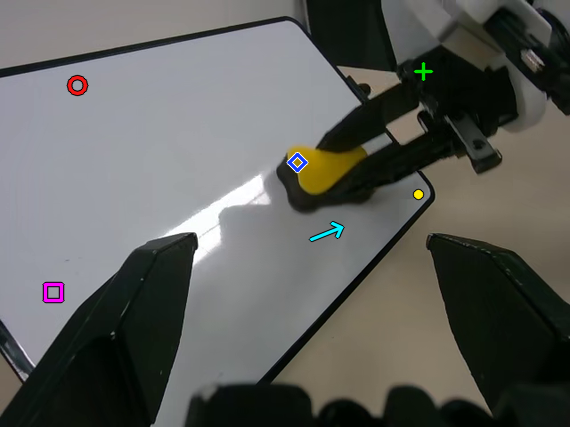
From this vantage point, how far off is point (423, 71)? 179 millimetres
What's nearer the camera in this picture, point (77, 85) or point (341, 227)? Point (77, 85)
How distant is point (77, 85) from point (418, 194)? 238 millimetres
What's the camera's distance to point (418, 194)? 274 millimetres
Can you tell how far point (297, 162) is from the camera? 212 millimetres
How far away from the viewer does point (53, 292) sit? 142 millimetres
